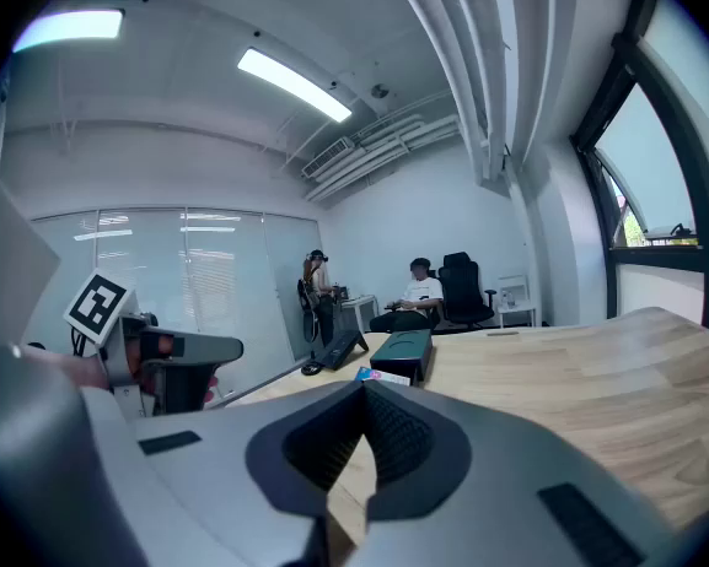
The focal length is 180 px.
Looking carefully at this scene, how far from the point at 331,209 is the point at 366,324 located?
2.367 metres

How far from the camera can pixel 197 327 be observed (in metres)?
1.874

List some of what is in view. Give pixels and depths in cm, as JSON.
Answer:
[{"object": "container", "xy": [404, 349], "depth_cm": 52.3}]

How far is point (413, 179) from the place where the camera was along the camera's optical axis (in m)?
2.563

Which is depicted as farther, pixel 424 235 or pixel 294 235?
pixel 294 235

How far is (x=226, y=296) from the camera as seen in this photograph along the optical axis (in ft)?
7.256

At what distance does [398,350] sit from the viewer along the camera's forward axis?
20.61 inches

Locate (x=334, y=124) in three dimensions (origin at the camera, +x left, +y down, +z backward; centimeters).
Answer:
(34.4, -254.0, -245.9)

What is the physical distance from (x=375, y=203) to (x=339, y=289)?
1.568 metres

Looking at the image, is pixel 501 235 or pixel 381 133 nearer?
pixel 501 235

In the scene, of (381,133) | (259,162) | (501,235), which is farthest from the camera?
(259,162)

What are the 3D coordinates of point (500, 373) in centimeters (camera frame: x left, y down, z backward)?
(-36.2, 22.3, -35.3)

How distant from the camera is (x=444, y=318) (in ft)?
6.897

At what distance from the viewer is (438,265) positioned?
247.2 centimetres

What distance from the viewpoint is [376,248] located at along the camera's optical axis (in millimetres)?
3048

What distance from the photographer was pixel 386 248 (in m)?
2.939

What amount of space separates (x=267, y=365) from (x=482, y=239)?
11.267 ft

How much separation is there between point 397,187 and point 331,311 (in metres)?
2.177
